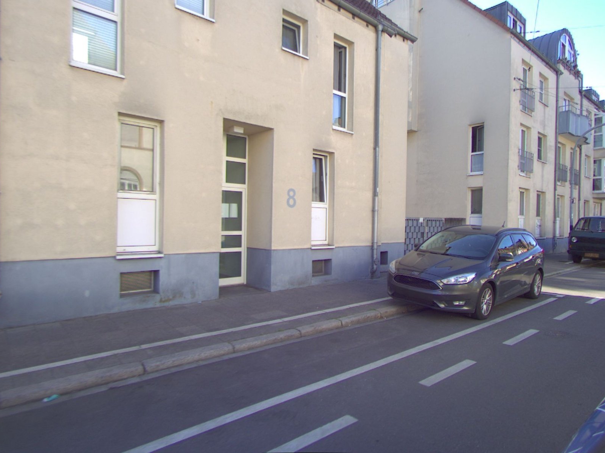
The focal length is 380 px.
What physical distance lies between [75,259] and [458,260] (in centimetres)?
609

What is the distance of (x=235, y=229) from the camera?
8.35 m

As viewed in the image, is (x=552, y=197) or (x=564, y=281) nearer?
(x=564, y=281)

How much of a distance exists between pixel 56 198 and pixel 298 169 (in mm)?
4469

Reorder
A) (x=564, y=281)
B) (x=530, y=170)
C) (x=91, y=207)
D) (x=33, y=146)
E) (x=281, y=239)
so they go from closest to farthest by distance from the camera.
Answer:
(x=33, y=146), (x=91, y=207), (x=281, y=239), (x=564, y=281), (x=530, y=170)

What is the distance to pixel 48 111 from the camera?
5.26 m

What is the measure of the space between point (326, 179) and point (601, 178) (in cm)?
2397

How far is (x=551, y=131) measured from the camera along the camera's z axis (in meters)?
18.3

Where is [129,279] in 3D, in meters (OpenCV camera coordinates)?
(-2.85, 0.85, 6.26)

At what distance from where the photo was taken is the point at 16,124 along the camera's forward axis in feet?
16.5

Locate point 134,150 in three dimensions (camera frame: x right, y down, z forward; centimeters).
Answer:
(-277, -121, 623)

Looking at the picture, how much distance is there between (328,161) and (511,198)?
10182 millimetres

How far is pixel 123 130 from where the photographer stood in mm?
6128

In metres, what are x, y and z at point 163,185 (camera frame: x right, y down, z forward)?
(-2.33, -0.66, 6.35)

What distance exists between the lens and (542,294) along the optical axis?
8108 mm

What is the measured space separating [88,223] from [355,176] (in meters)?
5.95

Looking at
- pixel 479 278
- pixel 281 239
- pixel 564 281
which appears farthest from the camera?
pixel 564 281

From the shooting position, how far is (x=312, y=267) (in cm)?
845

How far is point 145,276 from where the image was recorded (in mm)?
6433

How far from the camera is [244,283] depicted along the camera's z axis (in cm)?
841

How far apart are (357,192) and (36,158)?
6547 mm

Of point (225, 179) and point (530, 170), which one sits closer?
point (225, 179)

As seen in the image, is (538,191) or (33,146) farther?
(538,191)
